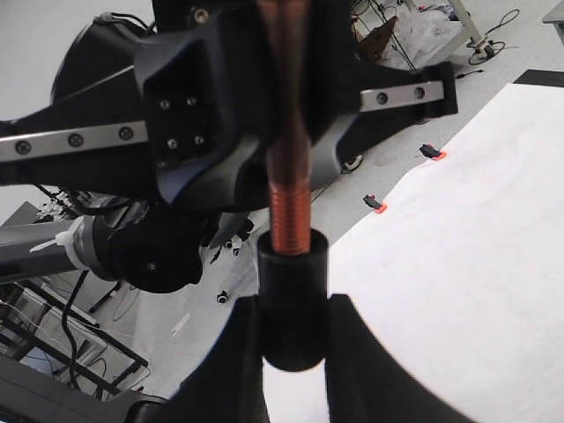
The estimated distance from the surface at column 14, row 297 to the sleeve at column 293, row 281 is 278.0 centimeters.
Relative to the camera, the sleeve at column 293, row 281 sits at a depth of 10.0 centimeters.
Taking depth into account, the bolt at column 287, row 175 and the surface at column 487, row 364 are 38.5 centimeters apart.
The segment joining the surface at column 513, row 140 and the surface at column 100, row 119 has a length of 57.1 centimeters.
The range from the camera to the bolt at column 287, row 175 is 9.2 centimeters.
